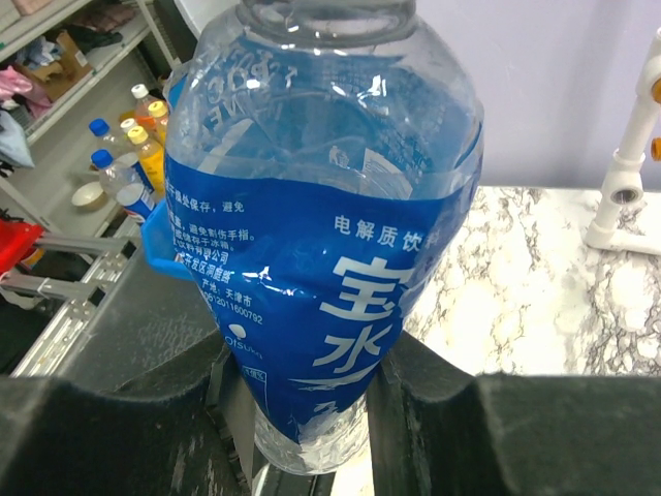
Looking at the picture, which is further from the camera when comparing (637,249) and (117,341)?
(117,341)

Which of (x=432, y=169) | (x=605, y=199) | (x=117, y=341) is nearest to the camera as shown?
(x=432, y=169)

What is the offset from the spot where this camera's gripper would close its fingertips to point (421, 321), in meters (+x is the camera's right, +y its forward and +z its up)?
(0.139, 0.463, -0.088)

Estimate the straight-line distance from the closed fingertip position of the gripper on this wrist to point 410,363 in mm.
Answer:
70

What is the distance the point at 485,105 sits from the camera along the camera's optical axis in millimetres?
670

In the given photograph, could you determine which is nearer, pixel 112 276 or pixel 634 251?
pixel 634 251

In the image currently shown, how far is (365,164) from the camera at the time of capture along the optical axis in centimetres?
6.3

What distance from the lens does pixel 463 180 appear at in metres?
0.066

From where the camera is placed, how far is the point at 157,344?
0.694m

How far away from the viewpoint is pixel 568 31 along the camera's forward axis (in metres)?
0.549

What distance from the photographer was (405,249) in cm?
6.6

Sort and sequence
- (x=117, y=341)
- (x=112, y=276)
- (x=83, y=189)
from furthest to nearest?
(x=83, y=189) > (x=112, y=276) > (x=117, y=341)

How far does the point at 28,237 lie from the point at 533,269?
1.025 meters

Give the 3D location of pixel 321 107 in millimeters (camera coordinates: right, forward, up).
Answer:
(-2, 62, 22)

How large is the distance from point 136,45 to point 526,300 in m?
2.825

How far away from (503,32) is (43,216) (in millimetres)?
2039

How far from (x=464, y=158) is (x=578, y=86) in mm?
680

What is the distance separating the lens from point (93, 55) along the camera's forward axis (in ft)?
7.181

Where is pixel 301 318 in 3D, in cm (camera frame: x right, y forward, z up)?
(-0.6, 7.3, -1.2)

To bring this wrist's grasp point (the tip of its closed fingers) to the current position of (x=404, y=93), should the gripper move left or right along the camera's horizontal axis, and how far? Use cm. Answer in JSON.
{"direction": "right", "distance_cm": 1.7}

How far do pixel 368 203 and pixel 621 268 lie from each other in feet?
2.224

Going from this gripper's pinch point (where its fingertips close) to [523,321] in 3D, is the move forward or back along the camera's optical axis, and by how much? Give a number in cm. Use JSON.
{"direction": "forward", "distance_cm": 42.8}

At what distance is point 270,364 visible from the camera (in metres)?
0.082

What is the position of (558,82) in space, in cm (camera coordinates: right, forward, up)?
(34.0, 60.6, 25.5)

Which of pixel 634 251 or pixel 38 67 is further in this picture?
pixel 38 67

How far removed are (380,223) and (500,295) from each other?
0.603 m

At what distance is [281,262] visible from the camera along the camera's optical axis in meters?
0.070
